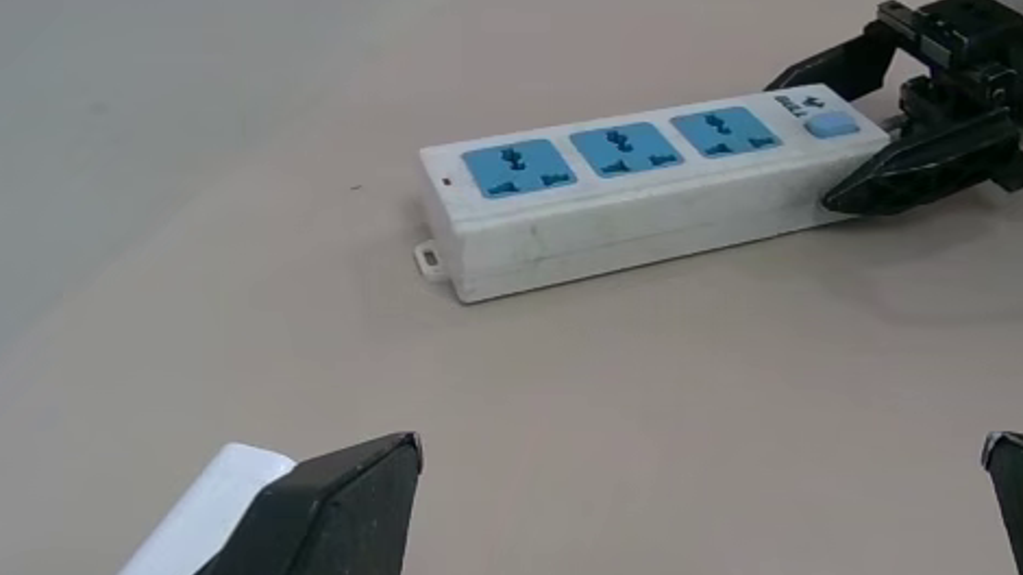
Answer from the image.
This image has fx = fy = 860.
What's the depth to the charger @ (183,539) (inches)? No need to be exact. The depth is 7 in.
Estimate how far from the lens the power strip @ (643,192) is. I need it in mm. Estimated at 295 mm.
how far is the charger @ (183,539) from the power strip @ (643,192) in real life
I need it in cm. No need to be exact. Somewhere around 18 cm.
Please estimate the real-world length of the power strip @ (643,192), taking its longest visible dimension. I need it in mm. It's 165 mm long.
